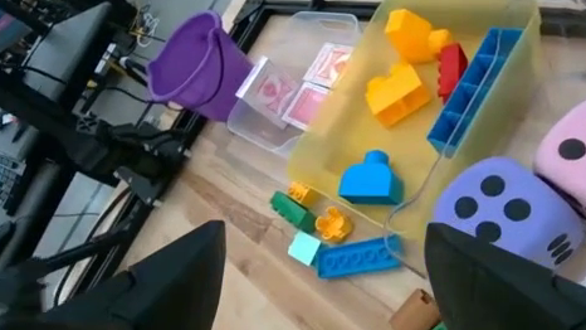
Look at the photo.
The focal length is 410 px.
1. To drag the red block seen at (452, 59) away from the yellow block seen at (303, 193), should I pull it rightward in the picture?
yes
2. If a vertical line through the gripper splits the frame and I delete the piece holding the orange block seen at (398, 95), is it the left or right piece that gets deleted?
right
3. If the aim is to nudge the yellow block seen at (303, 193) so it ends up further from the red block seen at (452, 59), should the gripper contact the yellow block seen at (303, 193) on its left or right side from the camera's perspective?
right
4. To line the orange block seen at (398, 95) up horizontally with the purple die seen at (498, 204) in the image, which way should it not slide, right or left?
left
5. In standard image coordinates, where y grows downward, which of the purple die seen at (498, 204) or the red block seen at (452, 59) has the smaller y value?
the red block
